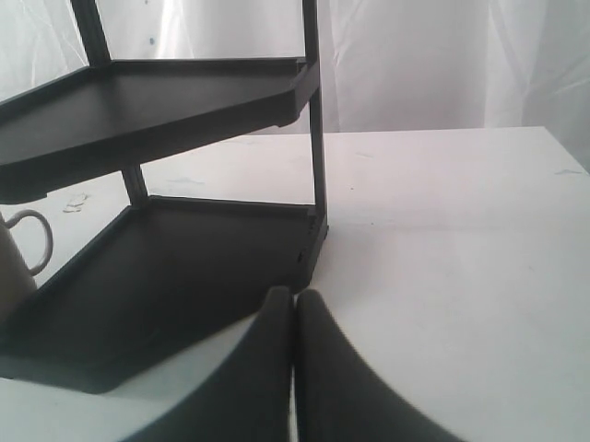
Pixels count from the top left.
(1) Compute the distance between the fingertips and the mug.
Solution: about 34.9 cm
